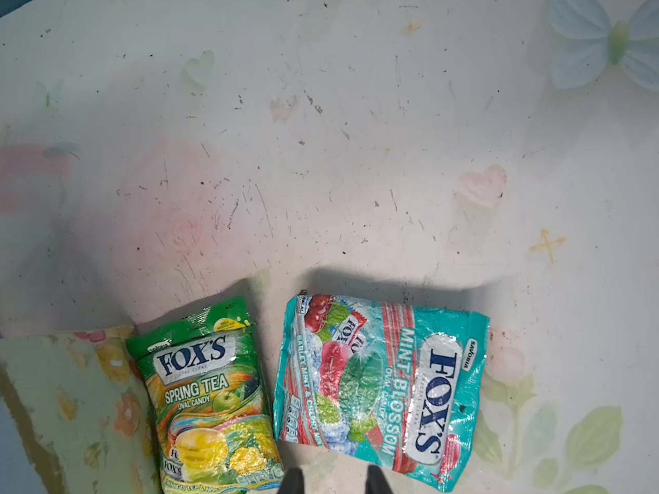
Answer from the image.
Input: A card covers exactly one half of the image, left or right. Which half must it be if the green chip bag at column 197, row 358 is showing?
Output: right
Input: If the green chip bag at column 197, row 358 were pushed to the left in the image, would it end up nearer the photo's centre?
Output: no
